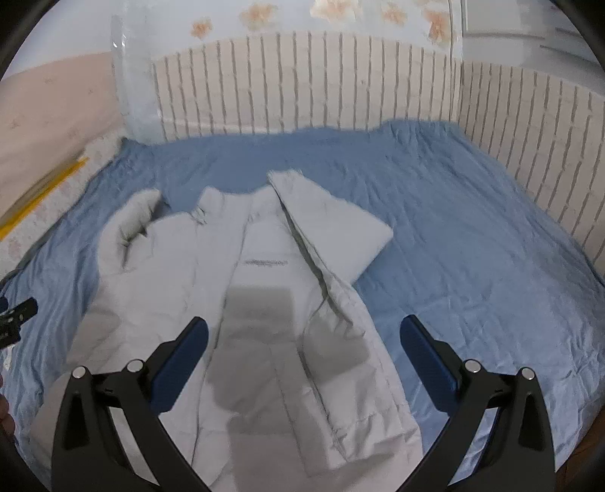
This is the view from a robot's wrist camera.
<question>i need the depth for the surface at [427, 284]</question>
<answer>Around 37.9cm.</answer>
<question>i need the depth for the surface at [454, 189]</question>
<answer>Around 65.1cm.</answer>
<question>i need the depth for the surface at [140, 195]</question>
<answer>Around 43.9cm.</answer>
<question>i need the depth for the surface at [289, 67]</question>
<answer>Around 92.4cm.</answer>
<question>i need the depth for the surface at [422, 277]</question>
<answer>Around 39.2cm.</answer>
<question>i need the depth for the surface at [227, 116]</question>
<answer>Around 108.6cm.</answer>
